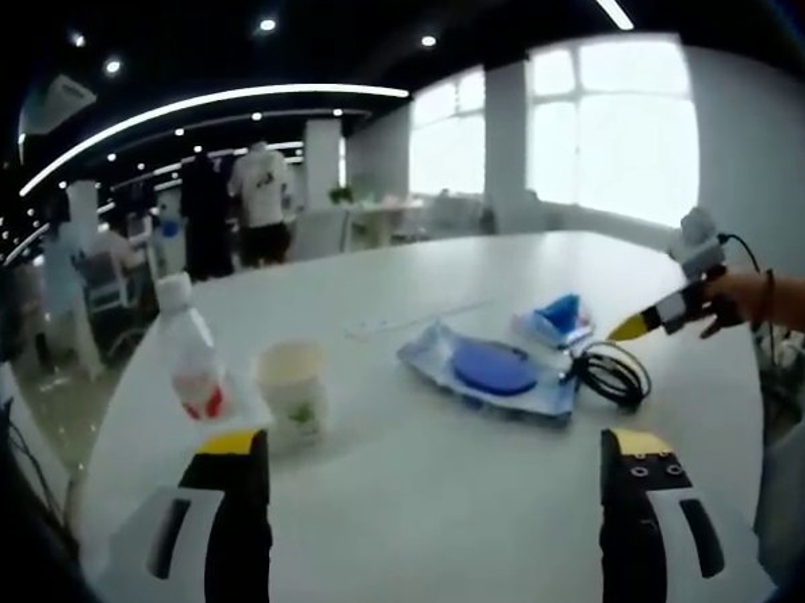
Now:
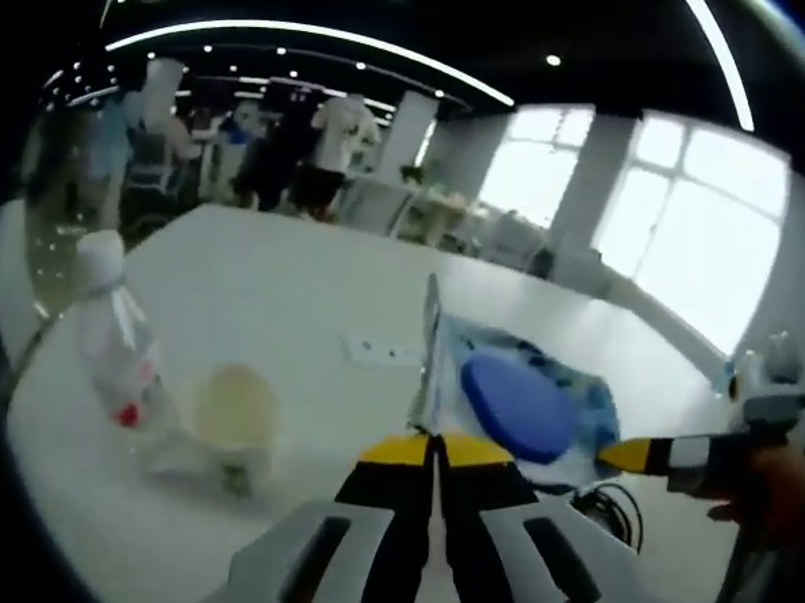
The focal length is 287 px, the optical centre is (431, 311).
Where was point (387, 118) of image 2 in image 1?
[298, 154]
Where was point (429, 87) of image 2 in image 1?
[326, 110]
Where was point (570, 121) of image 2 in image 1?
[464, 88]
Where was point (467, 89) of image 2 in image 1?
[361, 98]
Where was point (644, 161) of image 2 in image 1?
[545, 95]
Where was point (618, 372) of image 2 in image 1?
[582, 277]
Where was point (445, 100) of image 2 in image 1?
[345, 116]
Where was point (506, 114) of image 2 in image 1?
[405, 105]
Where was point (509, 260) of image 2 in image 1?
[457, 232]
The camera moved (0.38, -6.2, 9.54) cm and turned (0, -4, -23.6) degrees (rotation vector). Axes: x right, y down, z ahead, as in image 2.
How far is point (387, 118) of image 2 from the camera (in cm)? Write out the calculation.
Match in image 1: (298, 154)
Lens distortion: too large to triangulate
Depth by eye: about 472.9 cm
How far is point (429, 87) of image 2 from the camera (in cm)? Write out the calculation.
Match in image 1: (326, 110)
Lens distortion: too large to triangulate
Depth by eye: about 398.1 cm
